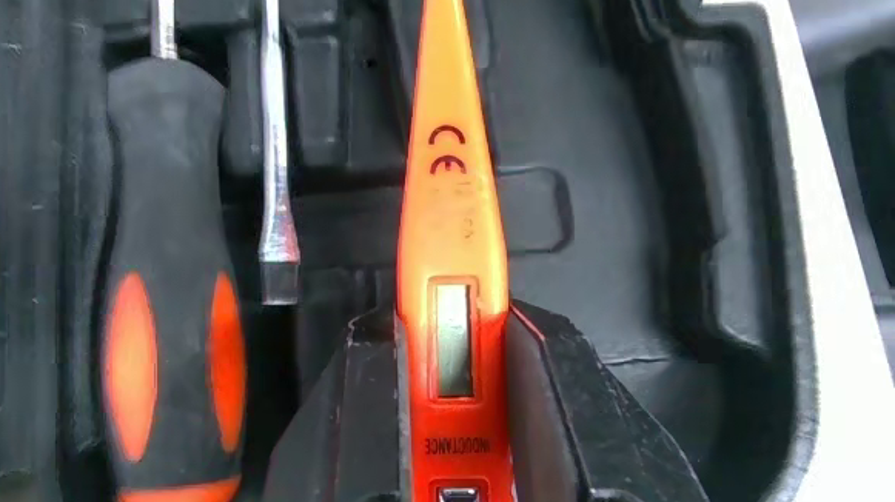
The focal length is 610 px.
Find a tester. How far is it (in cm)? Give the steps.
Position in the image: (439, 305)
Opposite edges: (400, 282), (508, 279)
Size in pixels = sqrt((508 - 400)**2 + (282 - 279)**2) = 108 px
Real size ~ 1.6 cm
Distance = focal length * real size / size in pixels = 610 * 1.6 / 108 = 9.0 cm
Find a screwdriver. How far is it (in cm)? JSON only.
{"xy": [170, 381], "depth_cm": 10.5}
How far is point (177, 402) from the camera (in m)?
0.105
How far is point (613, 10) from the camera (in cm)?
13.6
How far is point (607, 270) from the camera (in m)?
0.132
